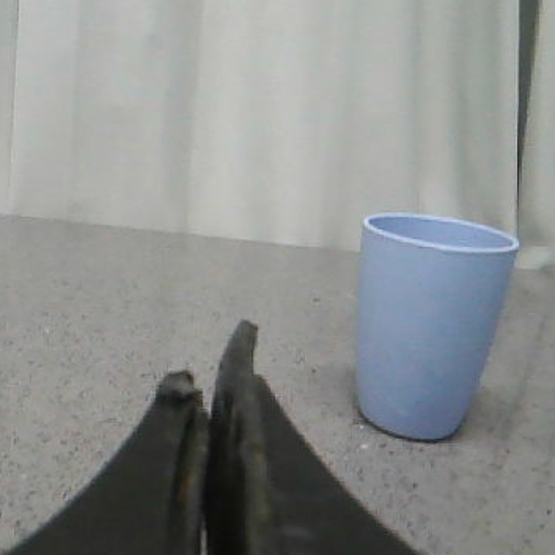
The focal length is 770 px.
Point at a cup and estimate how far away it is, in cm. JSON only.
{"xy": [434, 272], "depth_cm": 37.1}
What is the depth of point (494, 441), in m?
0.416
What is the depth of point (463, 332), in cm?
38.0
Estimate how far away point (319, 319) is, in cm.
58.6
